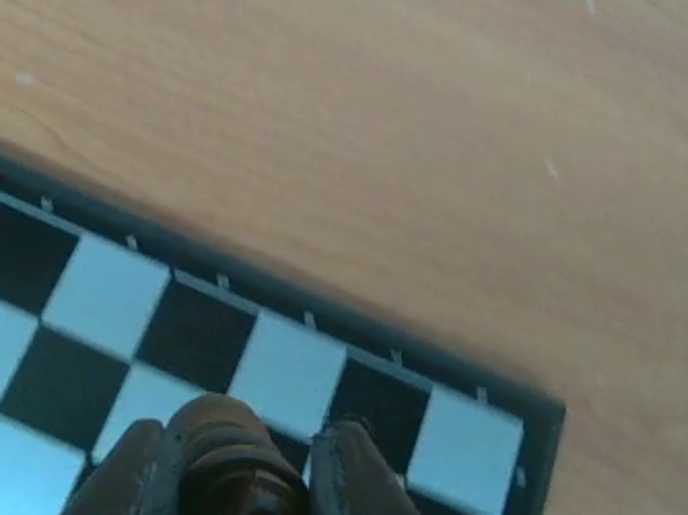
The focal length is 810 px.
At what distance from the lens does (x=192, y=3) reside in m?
0.314

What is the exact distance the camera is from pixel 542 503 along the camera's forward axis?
28.1 cm

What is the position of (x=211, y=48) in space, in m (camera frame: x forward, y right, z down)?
(0.311, -0.053, -0.083)

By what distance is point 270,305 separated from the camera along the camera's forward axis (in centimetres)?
27.4

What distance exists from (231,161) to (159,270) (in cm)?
5.6

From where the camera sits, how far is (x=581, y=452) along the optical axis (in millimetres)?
307

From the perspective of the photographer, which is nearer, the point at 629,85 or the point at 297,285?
the point at 297,285

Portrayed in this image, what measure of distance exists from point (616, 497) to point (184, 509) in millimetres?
253

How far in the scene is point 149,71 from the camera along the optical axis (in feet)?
0.989

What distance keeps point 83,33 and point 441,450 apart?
0.657 ft

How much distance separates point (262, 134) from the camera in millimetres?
307

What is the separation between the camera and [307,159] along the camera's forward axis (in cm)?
30.9

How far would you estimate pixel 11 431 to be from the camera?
0.789 feet

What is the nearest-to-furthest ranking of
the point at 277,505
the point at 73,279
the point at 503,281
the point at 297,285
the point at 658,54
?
the point at 277,505
the point at 73,279
the point at 297,285
the point at 503,281
the point at 658,54

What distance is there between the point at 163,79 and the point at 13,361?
0.397 ft

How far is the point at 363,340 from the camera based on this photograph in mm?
280

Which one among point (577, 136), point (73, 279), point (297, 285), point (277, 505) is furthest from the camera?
point (577, 136)

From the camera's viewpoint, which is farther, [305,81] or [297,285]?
[305,81]

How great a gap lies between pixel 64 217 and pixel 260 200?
0.239ft

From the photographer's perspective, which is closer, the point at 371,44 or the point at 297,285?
the point at 297,285

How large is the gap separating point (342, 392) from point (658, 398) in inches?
4.97

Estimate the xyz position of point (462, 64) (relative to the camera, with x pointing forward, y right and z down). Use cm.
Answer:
(33.9, 4.9, -8.1)

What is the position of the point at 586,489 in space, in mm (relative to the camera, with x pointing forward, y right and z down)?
(304, 84, 81)
